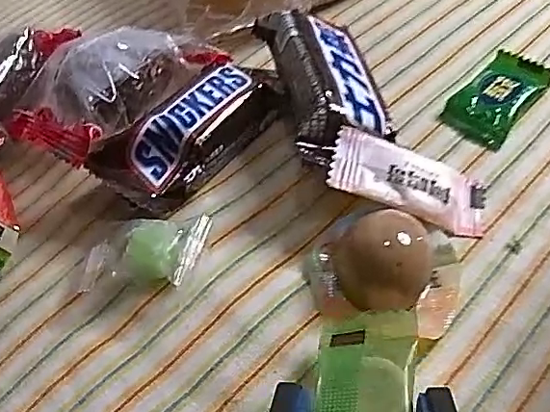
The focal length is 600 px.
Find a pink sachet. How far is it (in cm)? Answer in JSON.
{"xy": [411, 178], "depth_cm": 17.1}
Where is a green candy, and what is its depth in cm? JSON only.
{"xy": [150, 251], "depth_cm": 15.4}
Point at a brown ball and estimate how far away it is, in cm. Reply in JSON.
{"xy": [381, 255], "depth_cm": 15.4}
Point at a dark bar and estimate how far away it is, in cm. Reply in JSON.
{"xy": [334, 81], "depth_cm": 17.8}
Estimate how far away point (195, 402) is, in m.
0.14
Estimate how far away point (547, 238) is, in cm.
17.2
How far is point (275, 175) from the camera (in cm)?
18.8
